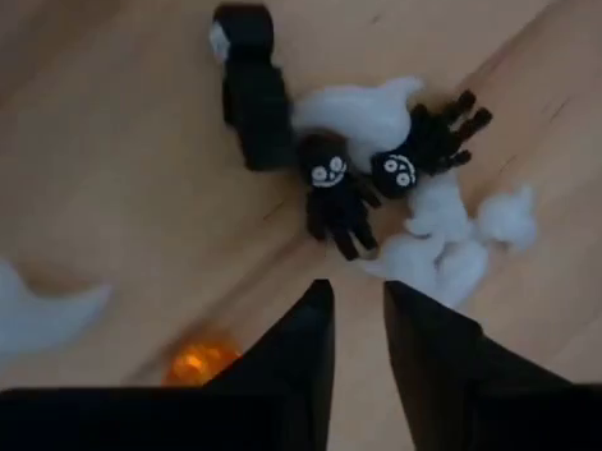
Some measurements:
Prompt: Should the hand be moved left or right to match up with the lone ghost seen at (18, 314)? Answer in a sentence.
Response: Relative to the gripper, the lone ghost seen at (18, 314) is on the left.

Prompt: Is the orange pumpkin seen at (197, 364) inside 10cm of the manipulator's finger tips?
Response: yes

